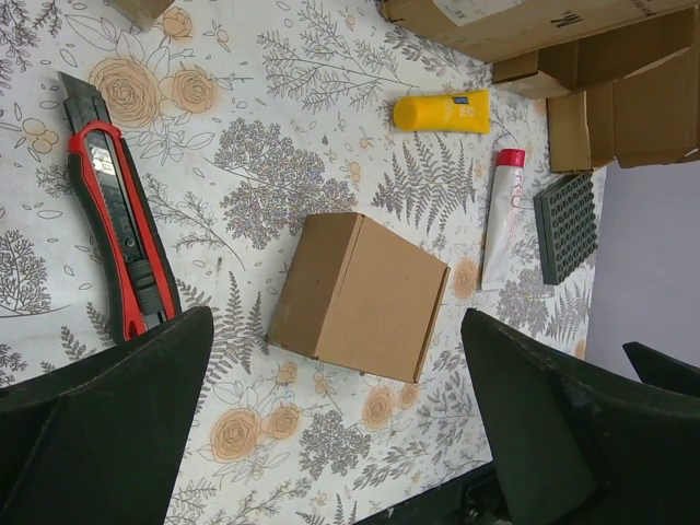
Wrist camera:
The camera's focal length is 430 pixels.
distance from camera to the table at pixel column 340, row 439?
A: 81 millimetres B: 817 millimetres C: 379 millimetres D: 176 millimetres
C
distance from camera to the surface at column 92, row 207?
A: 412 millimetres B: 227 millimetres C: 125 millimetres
B
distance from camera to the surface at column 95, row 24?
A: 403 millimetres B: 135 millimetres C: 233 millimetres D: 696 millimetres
C
